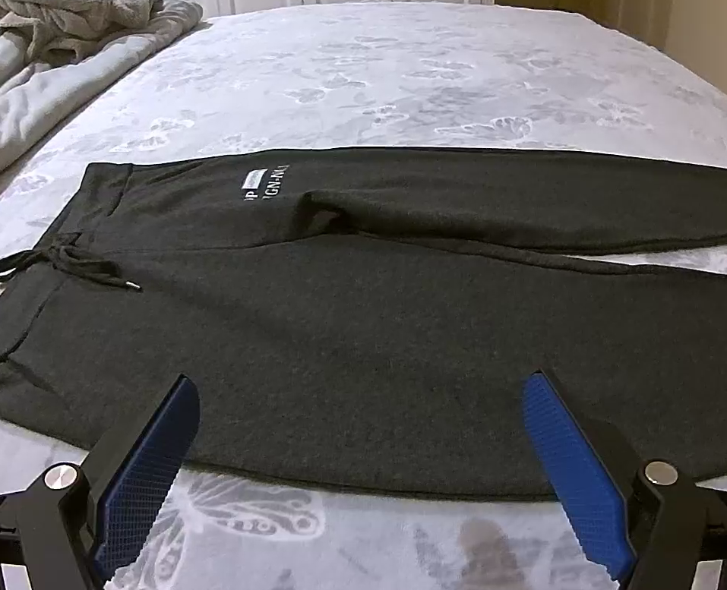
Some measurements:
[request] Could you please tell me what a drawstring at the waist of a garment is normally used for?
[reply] It is normally used to tighten or loosen the waist so that the garment fits.
[request] Between point 225,340 and point 577,517, how far is it? Measure in m. Leave out the unit.
[reply] 0.234
[request] How far is the point near 72,2 located from the bed near 399,86? Measure in m. Leave out the unit.
[reply] 0.909
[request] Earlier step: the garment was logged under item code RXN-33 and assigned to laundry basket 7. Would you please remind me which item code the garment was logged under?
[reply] The garment was logged under item code RXN-33.
[request] Give me the depth of point 282,278. Measure in m. Leave out the unit.
[reply] 0.315
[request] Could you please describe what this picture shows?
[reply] A pair of dark grey drawstring trousers lies spread out on a bed with a pale butterfly-patterned cover, with two blue-padded gripper fingers in the foreground.
